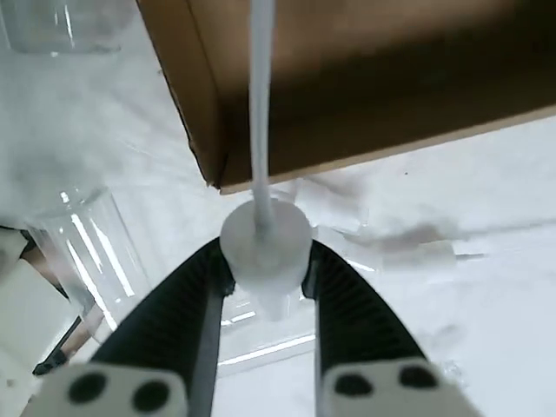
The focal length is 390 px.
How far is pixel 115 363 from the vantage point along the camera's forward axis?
8.0 centimetres

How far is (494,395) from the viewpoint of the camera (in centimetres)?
28.8

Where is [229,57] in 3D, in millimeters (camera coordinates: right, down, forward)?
(-26, -69, 178)

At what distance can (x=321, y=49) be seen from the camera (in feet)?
0.59

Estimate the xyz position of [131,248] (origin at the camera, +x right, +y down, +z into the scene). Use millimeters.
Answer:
(-90, 23, 229)

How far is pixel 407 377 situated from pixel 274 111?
0.14 metres

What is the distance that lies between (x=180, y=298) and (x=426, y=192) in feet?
0.52

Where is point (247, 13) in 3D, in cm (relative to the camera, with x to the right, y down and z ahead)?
(-1.7, -8.5, 17.1)

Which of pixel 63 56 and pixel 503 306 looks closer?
pixel 63 56

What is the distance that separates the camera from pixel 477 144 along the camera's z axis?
20.5 centimetres

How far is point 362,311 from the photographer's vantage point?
0.10m

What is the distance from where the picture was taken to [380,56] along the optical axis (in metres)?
0.18

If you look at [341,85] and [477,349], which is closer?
[341,85]

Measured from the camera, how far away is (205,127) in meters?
0.15

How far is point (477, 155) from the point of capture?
20.7 centimetres

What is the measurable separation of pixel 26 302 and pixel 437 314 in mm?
250

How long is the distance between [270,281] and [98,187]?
0.14 meters

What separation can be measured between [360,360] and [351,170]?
0.14 meters

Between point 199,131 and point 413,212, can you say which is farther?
point 413,212

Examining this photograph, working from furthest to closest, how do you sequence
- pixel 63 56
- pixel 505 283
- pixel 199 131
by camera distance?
pixel 505 283 → pixel 63 56 → pixel 199 131

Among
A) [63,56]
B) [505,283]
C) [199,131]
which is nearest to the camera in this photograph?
[199,131]

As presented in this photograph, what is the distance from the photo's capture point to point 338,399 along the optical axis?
7.1 centimetres

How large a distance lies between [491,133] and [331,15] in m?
0.10
